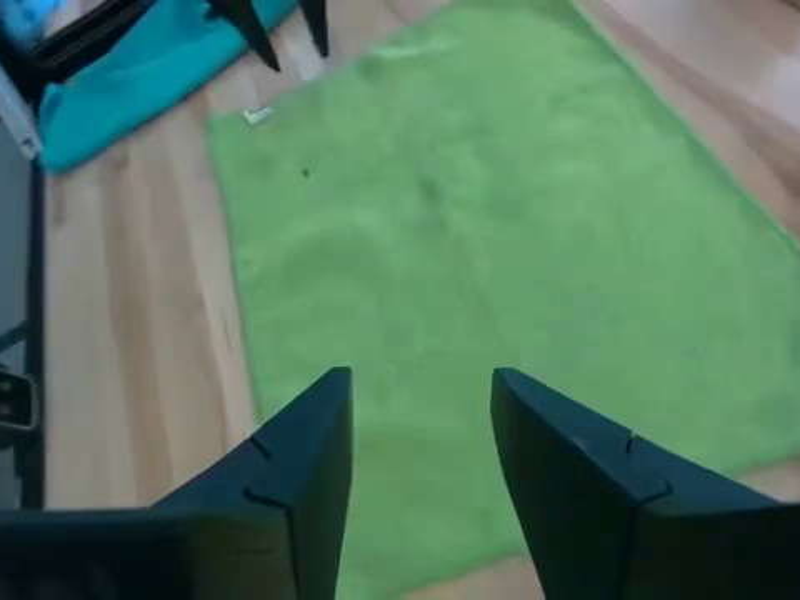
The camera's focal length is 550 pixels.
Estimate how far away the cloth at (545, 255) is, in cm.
31.8
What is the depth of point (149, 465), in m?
0.34
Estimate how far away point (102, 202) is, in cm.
48.2
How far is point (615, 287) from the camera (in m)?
0.29
